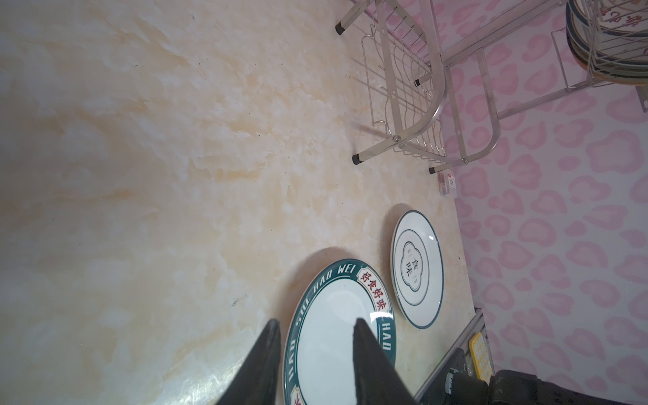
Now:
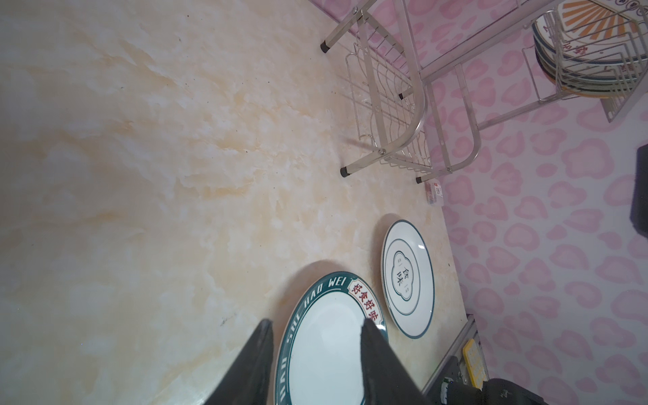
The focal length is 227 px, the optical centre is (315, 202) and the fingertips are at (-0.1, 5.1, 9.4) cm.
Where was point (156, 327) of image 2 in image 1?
[170, 304]
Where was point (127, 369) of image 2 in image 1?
[143, 342]
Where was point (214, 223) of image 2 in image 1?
[226, 205]
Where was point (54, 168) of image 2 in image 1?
[72, 145]
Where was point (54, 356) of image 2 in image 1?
[75, 326]
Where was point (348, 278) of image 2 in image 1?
[357, 266]
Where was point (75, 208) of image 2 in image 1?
[92, 185]
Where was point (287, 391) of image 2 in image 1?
[295, 372]
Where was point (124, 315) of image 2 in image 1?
[139, 291]
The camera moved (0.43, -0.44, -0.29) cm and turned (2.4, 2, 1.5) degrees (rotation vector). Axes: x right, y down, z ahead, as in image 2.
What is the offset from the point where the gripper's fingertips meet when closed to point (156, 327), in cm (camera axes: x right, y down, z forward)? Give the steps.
Same point in image 1: (170, 304)
Lens distortion: small
With the camera's turn undone = (170, 304) rotated by (-2.4, -2, -1.5) degrees = (158, 322)
Shift in y = 322 - 327 = -5 px, too small to triangulate
Depth by eye ≈ 18.2 cm
Right of the camera ≈ -12.8 cm
Down from the camera ≈ 9.4 cm
Offset = (right, down, depth) - fingertips = (-12.8, 9.4, 18.2) - (-0.1, 5.1, 9.4) = (-12.7, 4.3, 8.8) cm
Is that point where the fingertips would close? no
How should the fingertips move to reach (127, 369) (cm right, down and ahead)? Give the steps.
Same point in image 1: (143, 342)
Lens distortion: small
With the camera's turn undone = (143, 342) rotated by (-2.4, -2, -1.5) degrees = (129, 365)
Shift in y = 365 - 369 = -4 px, too small to triangulate
Depth by eye ≈ 16.7 cm
Right of the camera ≈ -13.9 cm
Down from the camera ≈ 11.6 cm
Offset = (right, down, depth) - fingertips = (-13.9, 11.6, 16.7) - (-0.1, 5.1, 9.4) = (-13.8, 6.5, 7.3) cm
Is that point where the fingertips would close? no
